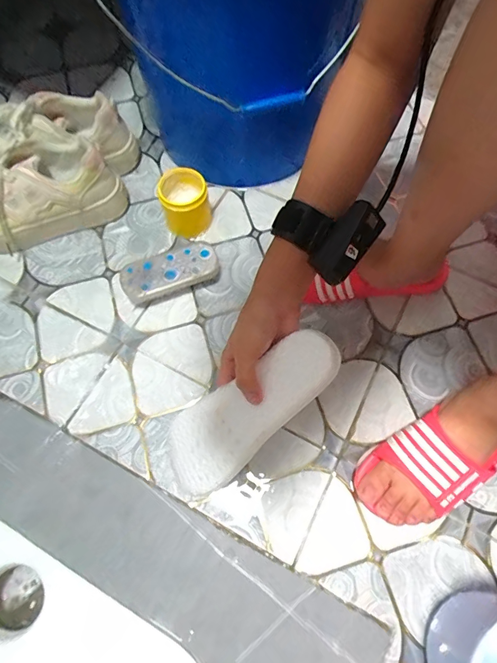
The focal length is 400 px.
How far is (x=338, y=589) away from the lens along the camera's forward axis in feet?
1.340

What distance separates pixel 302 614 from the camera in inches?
15.73

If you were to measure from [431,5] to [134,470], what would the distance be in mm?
503

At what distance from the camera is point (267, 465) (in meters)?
0.447

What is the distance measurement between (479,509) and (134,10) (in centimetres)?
66.2

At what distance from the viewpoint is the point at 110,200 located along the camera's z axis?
0.555m

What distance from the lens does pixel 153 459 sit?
0.456m

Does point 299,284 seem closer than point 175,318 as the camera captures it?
Yes

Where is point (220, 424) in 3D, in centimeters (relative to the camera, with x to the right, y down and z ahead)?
(-2.6, 8.8, 37.3)

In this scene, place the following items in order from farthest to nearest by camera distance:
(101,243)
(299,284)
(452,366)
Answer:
(101,243) > (452,366) > (299,284)

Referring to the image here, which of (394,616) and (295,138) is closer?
(394,616)

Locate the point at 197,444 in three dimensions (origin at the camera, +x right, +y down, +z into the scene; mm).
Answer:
(-50, 112, 390)

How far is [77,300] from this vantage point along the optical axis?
21.04 inches

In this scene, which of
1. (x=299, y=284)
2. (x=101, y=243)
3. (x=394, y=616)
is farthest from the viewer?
(x=101, y=243)

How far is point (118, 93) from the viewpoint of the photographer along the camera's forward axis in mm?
664

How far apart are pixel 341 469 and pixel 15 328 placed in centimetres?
44.9

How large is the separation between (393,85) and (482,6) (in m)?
0.093

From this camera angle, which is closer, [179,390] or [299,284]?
[299,284]

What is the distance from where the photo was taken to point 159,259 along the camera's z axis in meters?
0.517

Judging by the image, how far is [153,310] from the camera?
0.528 meters

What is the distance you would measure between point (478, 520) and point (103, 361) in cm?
47.2

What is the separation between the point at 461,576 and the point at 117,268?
1.806 ft

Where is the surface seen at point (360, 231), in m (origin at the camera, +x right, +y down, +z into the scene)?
(0.092, -0.082, 0.325)
